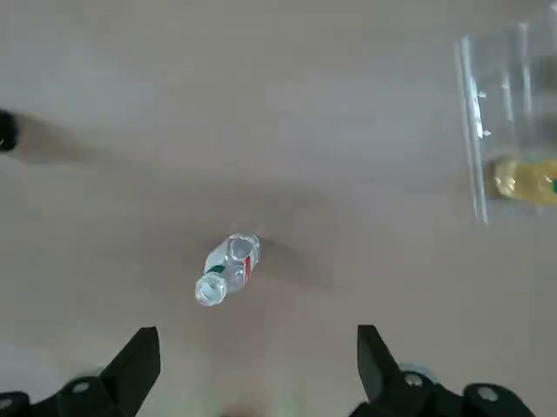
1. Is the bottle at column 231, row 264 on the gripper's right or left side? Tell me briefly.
Left, judging by the image.
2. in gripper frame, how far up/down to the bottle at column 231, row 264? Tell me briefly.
You'd move 0.061 meters down.
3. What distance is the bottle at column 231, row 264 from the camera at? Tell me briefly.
0.481 meters from the camera.
